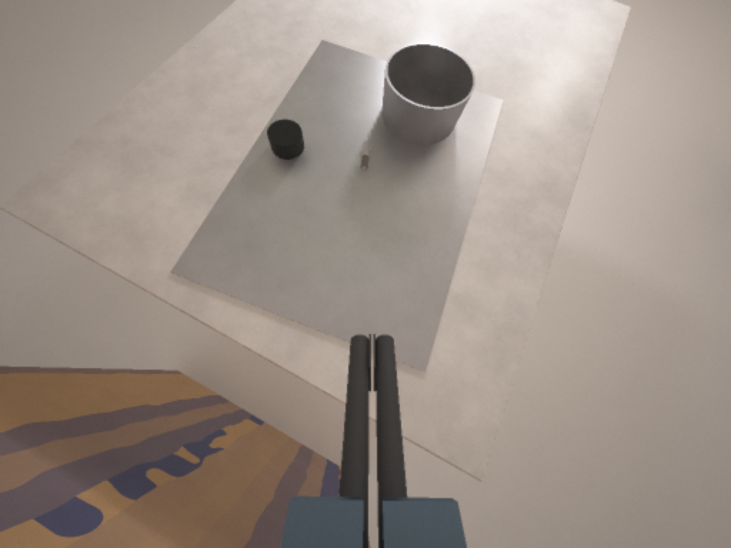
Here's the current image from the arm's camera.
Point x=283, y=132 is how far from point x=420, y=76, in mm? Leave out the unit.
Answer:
234
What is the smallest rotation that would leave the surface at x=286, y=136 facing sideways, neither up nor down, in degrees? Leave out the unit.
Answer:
90
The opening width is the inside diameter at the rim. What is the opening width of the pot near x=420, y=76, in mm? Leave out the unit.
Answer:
117
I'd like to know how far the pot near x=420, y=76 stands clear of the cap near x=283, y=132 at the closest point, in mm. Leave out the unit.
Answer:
124
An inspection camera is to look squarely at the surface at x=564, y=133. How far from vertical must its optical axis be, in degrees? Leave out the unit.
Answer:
0
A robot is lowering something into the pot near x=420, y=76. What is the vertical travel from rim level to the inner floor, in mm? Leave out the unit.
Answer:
59
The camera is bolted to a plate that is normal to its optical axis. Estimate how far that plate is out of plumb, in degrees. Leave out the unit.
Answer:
71
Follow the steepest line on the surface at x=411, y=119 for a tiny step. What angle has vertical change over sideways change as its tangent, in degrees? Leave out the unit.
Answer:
87
